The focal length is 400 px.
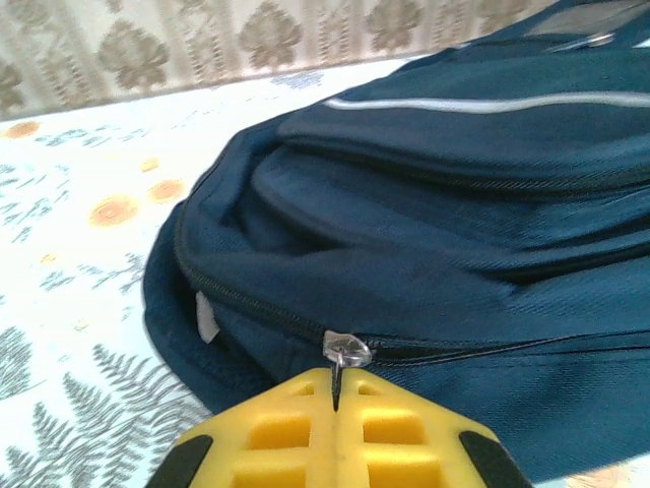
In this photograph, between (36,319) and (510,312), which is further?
(36,319)

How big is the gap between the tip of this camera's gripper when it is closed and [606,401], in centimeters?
7.8

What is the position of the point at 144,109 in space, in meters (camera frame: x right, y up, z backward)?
(-0.178, 0.131, -0.379)

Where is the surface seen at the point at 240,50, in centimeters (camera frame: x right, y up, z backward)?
(-9.5, 20.9, -42.2)

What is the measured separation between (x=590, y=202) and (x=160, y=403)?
214 millimetres

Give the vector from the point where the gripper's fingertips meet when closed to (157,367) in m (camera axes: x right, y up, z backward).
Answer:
(-0.095, -0.033, -0.122)

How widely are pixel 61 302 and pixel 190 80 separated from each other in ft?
0.940

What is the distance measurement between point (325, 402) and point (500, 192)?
0.346 feet

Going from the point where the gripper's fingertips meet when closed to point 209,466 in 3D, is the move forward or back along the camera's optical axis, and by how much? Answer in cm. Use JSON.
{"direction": "back", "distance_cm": 3.8}

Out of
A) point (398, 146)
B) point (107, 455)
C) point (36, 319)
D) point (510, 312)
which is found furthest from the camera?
point (36, 319)

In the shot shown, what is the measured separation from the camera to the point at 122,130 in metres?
0.357

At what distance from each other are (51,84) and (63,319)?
288 mm

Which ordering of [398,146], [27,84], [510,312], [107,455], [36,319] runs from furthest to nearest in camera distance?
[27,84]
[36,319]
[107,455]
[398,146]
[510,312]

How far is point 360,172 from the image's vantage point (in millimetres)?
167

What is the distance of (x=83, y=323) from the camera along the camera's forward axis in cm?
23.3

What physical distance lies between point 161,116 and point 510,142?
0.328 metres

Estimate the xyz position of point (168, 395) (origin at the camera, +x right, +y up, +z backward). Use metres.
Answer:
(-0.084, -0.079, -0.206)

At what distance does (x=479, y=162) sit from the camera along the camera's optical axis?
0.463 ft

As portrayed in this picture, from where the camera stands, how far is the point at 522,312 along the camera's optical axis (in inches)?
4.67

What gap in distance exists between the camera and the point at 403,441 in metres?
0.072

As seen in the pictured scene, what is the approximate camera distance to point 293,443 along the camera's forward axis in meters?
0.072

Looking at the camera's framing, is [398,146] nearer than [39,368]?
Yes

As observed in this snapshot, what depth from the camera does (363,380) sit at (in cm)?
8.3

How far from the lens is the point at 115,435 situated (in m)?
0.194

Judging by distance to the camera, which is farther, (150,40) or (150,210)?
(150,40)

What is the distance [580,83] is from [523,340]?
11.6 centimetres

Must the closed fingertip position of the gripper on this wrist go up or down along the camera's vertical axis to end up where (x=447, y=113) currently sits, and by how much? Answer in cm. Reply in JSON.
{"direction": "up", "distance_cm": 8.9}
